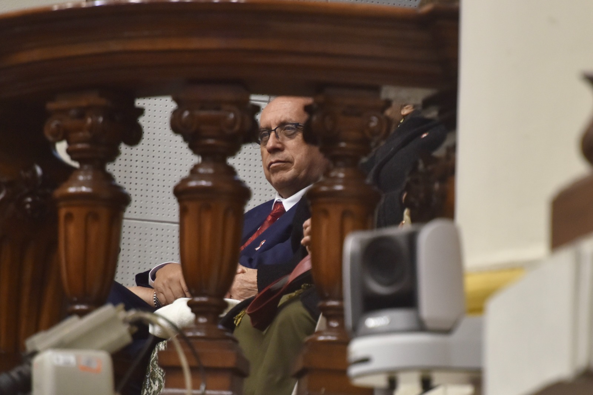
Question: What depth does the camera see the camera lens at <388, 265> at (feet)? Answer in JSON.
Answer: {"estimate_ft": 6.4}

Question: how far away is the gray camera housing at <403, 279> from the camera lens at <388, 265>
In feet, please. Answer in JSON.
Answer: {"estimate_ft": 0.1}

Question: Distance from camera to the eyeglasses at <279, 133>: does it exceed 7 feet? Answer in JSON.
Answer: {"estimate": true}

